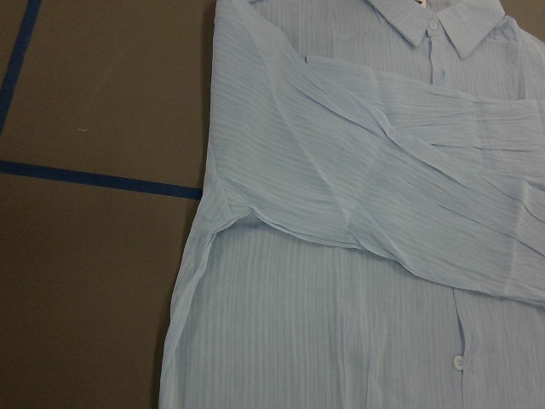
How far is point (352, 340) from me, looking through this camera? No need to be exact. 33 cm from the camera.
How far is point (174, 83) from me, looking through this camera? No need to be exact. 36 cm from the camera.
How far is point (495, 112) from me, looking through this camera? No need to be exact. 45 cm from the camera.
